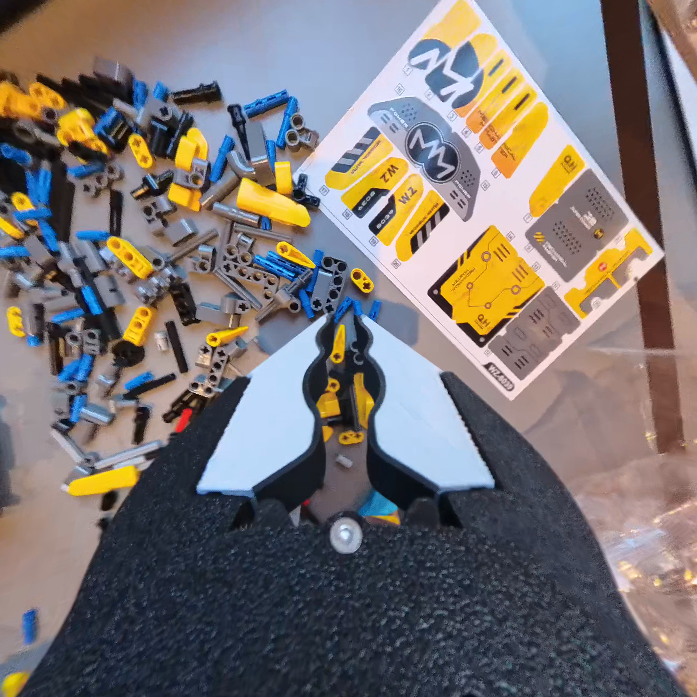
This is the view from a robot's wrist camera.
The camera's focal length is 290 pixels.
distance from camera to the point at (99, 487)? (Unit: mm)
176 millimetres
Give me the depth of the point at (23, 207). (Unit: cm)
15.0 centimetres
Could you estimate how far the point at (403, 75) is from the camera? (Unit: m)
0.154 metres
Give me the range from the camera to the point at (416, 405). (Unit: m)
0.085 metres
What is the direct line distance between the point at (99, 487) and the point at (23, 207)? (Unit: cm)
15.9 centimetres
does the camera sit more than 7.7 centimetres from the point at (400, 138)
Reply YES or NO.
YES
